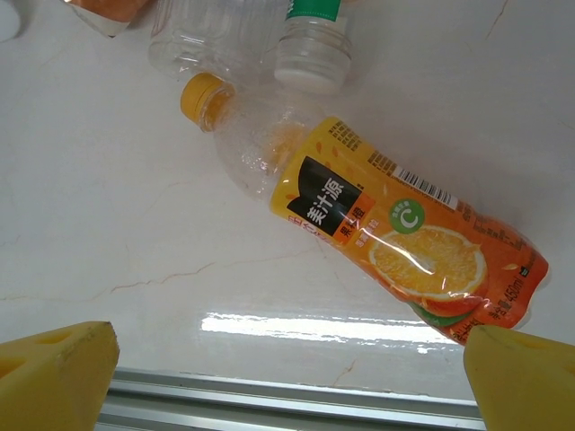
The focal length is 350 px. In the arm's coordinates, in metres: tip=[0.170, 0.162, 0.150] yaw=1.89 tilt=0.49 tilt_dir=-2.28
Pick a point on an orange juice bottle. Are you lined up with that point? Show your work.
Orange juice bottle: pixel (464, 269)
Going straight down, the gripper lands at: (347, 257)
Gap right in the picture ≈ 0.057 m
Gap up in the picture ≈ 0.007 m (measured in the arm's xy plane; from this camera angle, the point appears below the landing spot)
Picture right, in the arm's axes = (cos(yaw), sin(yaw)) = (cos(1.89), sin(1.89)) = (-0.314, 0.949)
Picture up, in the arm's axes = (-sin(yaw), cos(yaw)) = (-0.949, -0.314)
Move = gap right * picture right + gap up * picture up = 0.057 * (-0.314, 0.949) + 0.007 * (-0.949, -0.314) = (-0.025, 0.052) m
Goal = tip + move = (0.170, 0.162) + (-0.025, 0.052) = (0.145, 0.214) m
Distance to move = sqrt((-0.025)^2 + 0.052^2) = 0.058 m
Lined up (within 0.02 m)? 0.058 >= 0.02, so no
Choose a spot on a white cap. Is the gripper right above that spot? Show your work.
White cap: pixel (310, 66)
Going straight down, the gripper lands at: (347, 257)
Gap right in the picture ≈ -0.015 m
Gap up in the picture ≈ 0.106 m
Picture right, in the arm's axes = (cos(yaw), sin(yaw)) = (cos(1.89), sin(1.89)) = (-0.314, 0.949)
Picture up, in the arm's axes = (-sin(yaw), cos(yaw)) = (-0.949, -0.314)
Move = gap right * picture right + gap up * picture up = -0.015 * (-0.314, 0.949) + 0.106 * (-0.949, -0.314) = (-0.096, -0.048) m
Goal = tip + move = (0.170, 0.162) + (-0.096, -0.048) = (0.074, 0.114) m
Distance to move = sqrt((-0.096)^2 + (-0.048)^2) = 0.107 m
Lined up (within 0.02 m)? 0.107 >= 0.02, so no
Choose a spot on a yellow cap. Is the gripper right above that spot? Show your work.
Yellow cap: pixel (202, 85)
Going straight down, the gripper lands at: (347, 257)
Gap right in the picture ≈ -0.077 m
Gap up in the picture ≈ 0.101 m
Picture right, in the arm's axes = (cos(yaw), sin(yaw)) = (cos(1.89), sin(1.89)) = (-0.314, 0.949)
Picture up, in the arm's axes = (-sin(yaw), cos(yaw)) = (-0.949, -0.314)
Move = gap right * picture right + gap up * picture up = -0.077 * (-0.314, 0.949) + 0.101 * (-0.949, -0.314) = (-0.072, -0.105) m
Goal = tip + move = (0.170, 0.162) + (-0.072, -0.105) = (0.098, 0.057) m
Distance to move = sqrt((-0.072)^2 + (-0.105)^2) = 0.127 m
Lined up (within 0.02 m)? 0.127 >= 0.02, so no
